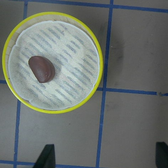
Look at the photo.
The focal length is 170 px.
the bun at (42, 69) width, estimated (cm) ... 4.6
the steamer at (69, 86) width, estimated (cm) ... 22.7
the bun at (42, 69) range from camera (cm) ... 35.8
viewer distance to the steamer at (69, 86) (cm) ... 40.4
